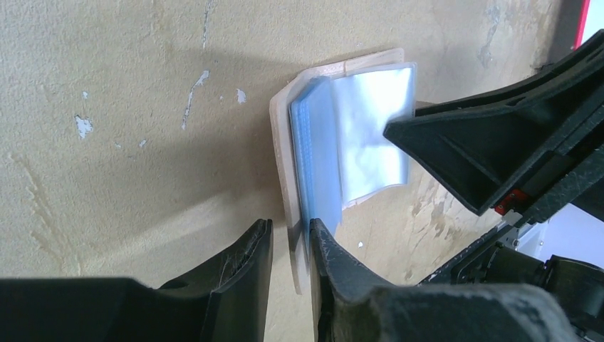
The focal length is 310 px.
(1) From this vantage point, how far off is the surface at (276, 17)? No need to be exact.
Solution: The depth at the surface at (276, 17) is 161 mm.
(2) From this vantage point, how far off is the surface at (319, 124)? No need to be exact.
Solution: The depth at the surface at (319, 124) is 154 mm.
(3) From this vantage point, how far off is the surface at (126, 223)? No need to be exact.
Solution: The depth at the surface at (126, 223) is 143 mm.
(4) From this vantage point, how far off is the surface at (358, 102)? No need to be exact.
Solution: The depth at the surface at (358, 102) is 200 mm.
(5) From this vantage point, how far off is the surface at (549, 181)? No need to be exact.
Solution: The depth at the surface at (549, 181) is 161 mm.
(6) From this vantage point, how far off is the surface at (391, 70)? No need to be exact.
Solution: The depth at the surface at (391, 70) is 202 mm.
